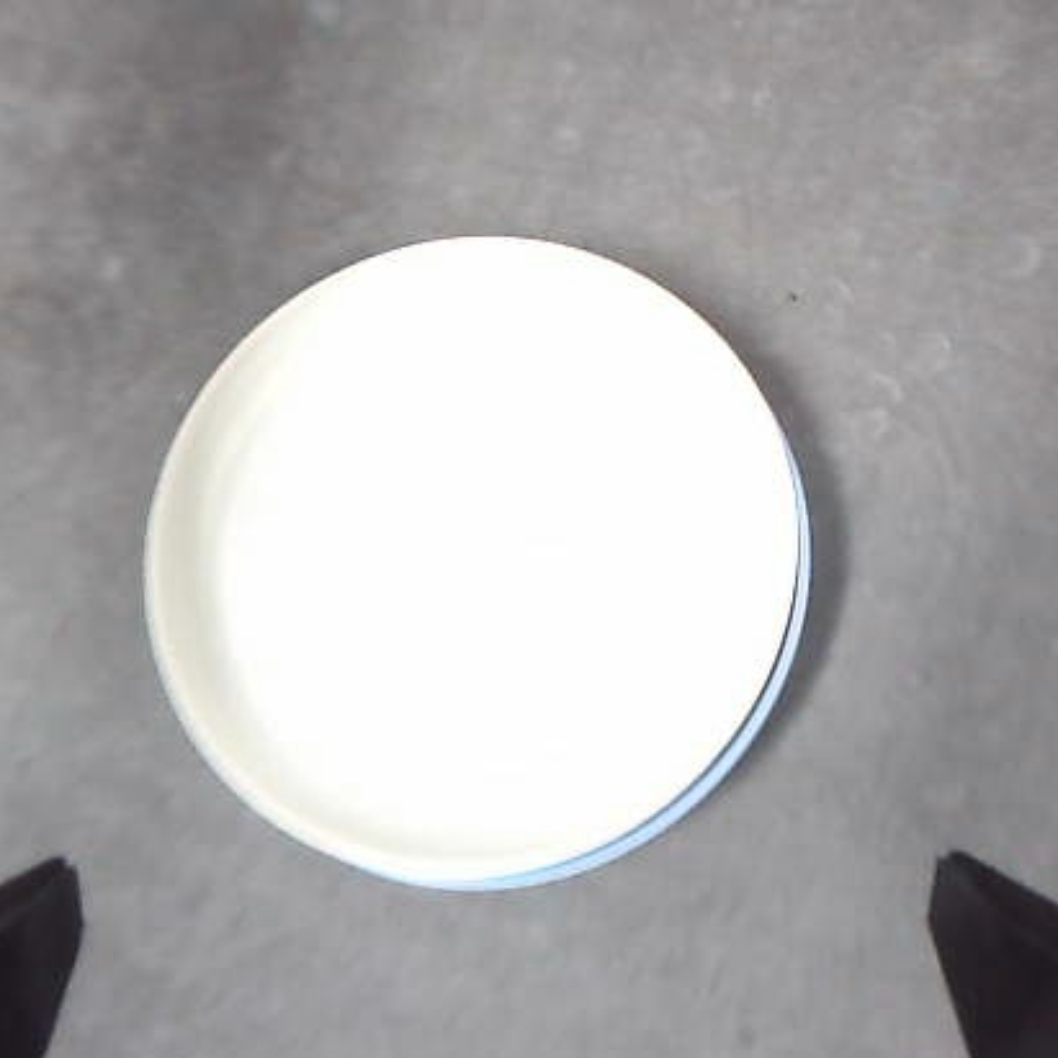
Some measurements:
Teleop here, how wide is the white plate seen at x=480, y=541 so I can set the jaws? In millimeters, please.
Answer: Just about 224 mm.
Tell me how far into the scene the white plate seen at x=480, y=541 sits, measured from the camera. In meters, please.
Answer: The depth is 0.392 m.
